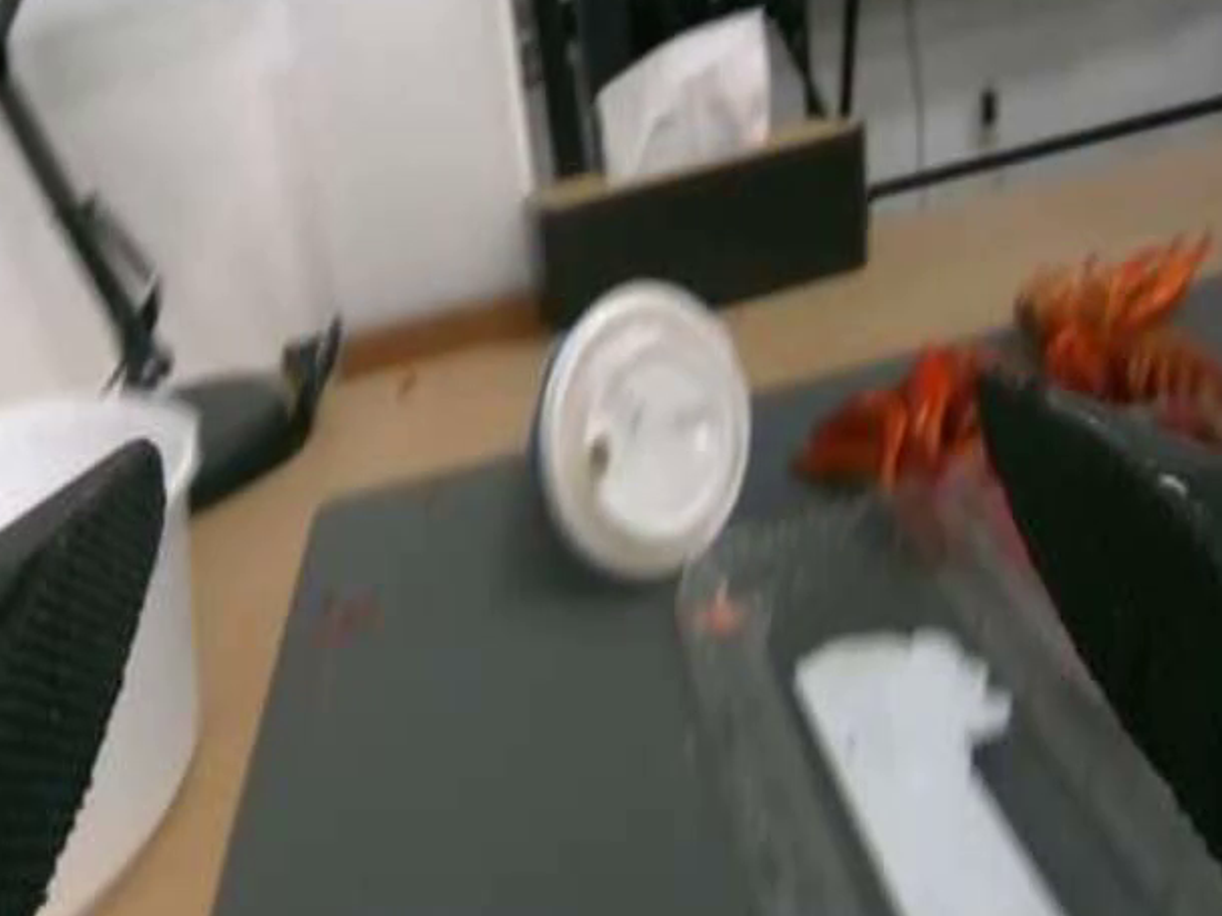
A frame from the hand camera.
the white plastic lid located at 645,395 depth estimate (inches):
15.8
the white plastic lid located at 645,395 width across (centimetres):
9.1
